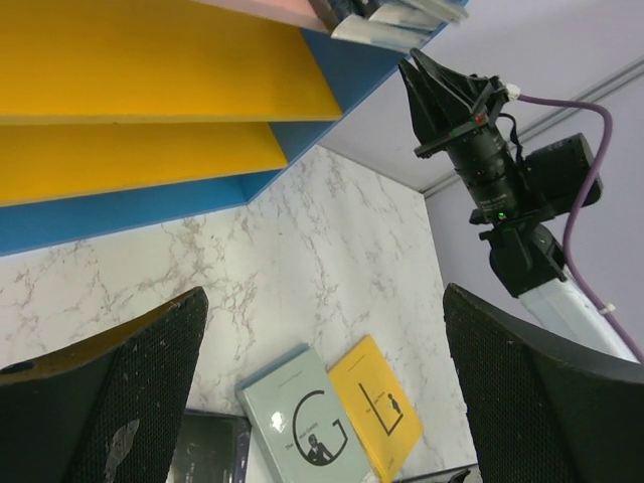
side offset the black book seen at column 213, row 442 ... 14.1 cm left
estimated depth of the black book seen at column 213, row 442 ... 49.0 cm
